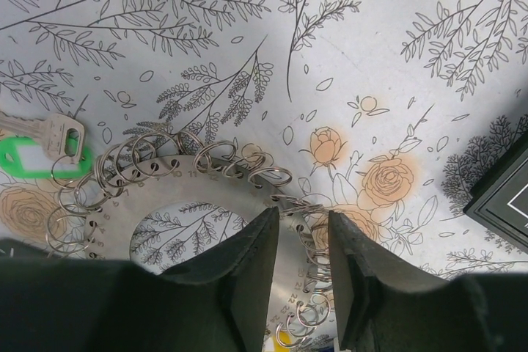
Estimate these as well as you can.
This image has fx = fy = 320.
whats the distance gripper tips -> the silver key
[millimeters] Tell me briefly.

It's 136 mm.

